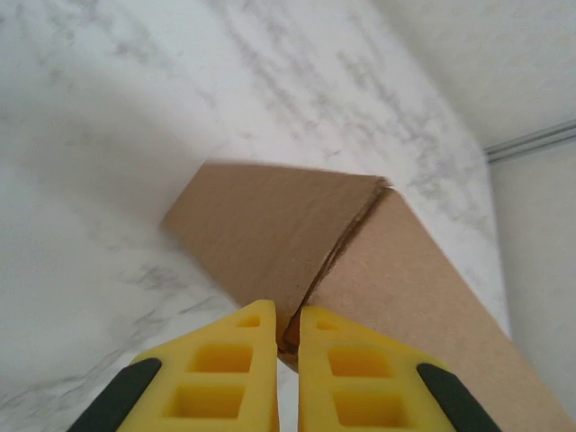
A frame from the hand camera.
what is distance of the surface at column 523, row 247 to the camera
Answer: roughly 0.740 meters
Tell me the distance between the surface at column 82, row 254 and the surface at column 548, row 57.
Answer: roughly 0.775 meters
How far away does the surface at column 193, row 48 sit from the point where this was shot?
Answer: roughly 0.270 meters
